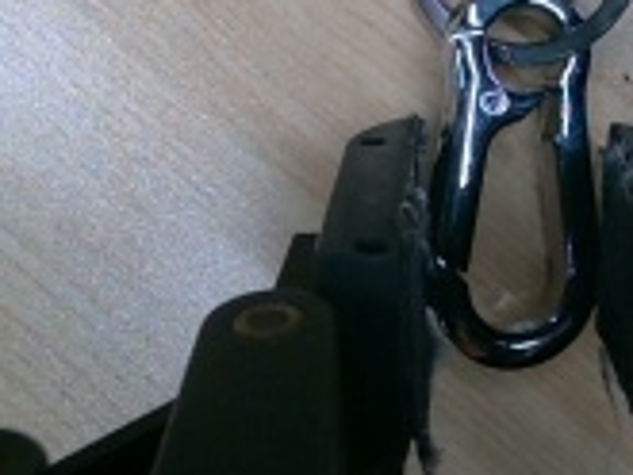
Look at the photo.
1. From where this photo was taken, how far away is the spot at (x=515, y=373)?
11cm, roughly.
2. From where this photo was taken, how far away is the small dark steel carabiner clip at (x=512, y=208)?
10cm, roughly.
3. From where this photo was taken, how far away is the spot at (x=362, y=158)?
9cm, roughly.
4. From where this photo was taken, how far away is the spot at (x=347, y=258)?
7cm, roughly.
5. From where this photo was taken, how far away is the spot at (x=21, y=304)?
12cm, roughly.
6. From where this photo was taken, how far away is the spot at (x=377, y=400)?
7cm, roughly.
